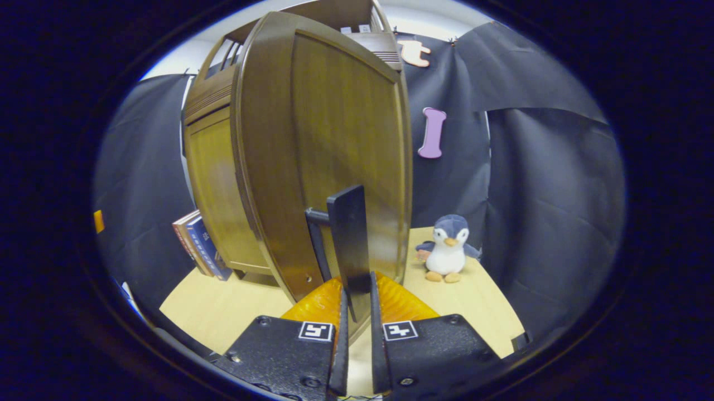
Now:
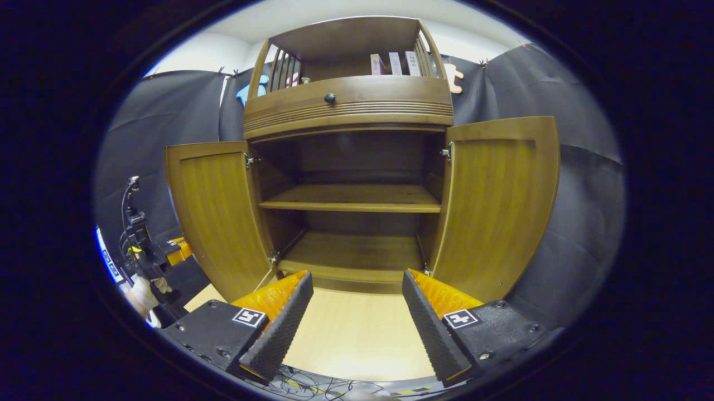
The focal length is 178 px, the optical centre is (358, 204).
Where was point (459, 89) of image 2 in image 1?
[426, 63]
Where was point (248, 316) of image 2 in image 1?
on the gripper
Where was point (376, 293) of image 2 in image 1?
hidden
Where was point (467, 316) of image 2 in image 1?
on the gripper
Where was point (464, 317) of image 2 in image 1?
on the gripper
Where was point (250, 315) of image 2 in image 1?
on the gripper
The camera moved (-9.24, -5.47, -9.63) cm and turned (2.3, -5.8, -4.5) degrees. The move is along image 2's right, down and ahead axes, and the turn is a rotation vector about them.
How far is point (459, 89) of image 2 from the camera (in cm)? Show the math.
Match in image 1: (426, 63)
Lens distortion: too large to triangulate
Depth ~ 70.7 cm
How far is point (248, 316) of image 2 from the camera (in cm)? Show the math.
Match in image 1: it moves with the camera, so can't triangulate
Depth ~ 6.4 cm
